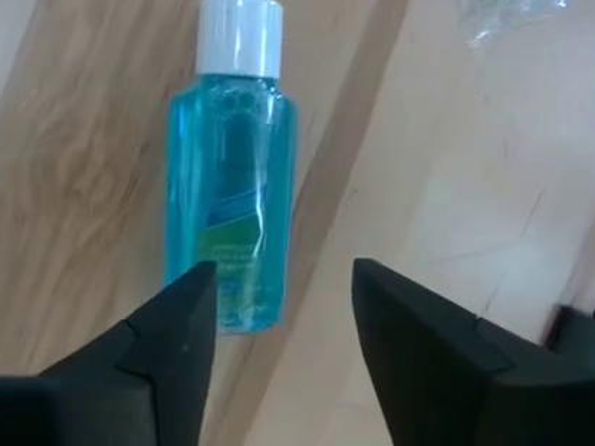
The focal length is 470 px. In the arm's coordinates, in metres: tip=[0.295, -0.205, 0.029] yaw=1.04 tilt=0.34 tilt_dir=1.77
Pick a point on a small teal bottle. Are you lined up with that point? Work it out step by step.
Small teal bottle: pixel (232, 174)
Going straight down, the gripper lands at: (268, 254)
Error right in the image ≈ -0.010 m
Error up in the image ≈ 0.022 m
Image right, in the arm's axes = (cos(yaw), sin(yaw)) = (cos(1.04), sin(1.04)) = (0.506, 0.862)
Image up, in the arm's axes = (-sin(yaw), cos(yaw)) = (-0.862, 0.506)
Move = error right · image right + error up · image up = -0.010 · (0.506, 0.862) + 0.022 · (-0.862, 0.506) = (-0.024, 0.003) m
Goal = tip + move = (0.295, -0.205) + (-0.024, 0.003) = (0.271, -0.202) m
Length of the move = √((-0.024)² + 0.003²) = 0.024 m
Lined up (within 0.02 m)? 0.024 ≥ 0.02, so no
